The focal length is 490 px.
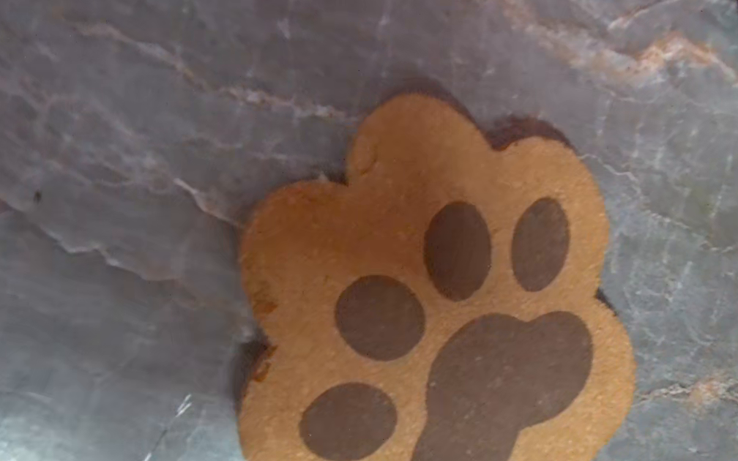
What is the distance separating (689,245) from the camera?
0.160 metres

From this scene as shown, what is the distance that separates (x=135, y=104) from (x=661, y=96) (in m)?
0.150

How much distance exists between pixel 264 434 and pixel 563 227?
0.097 m

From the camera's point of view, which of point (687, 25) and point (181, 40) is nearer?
point (181, 40)

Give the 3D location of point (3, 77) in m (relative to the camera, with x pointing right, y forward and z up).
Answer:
(-0.072, 0.111, 0.028)

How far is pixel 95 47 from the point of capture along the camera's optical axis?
0.375ft

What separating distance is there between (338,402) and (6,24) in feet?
0.340

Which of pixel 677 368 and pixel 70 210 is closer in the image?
pixel 70 210

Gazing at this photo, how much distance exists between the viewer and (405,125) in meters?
0.130

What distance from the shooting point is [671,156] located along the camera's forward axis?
155 millimetres

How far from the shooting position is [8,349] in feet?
0.369

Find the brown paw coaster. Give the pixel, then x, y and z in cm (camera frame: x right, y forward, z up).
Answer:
[433, 332], at (1.8, 13.3, -2.7)

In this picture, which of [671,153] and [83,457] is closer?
[83,457]

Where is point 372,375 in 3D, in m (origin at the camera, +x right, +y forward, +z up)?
(0.002, 0.130, -0.036)

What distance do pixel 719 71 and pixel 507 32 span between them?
82 millimetres

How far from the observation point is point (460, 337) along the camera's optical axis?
5.34 inches

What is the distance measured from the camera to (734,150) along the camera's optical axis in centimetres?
16.2

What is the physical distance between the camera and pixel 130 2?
4.55 inches
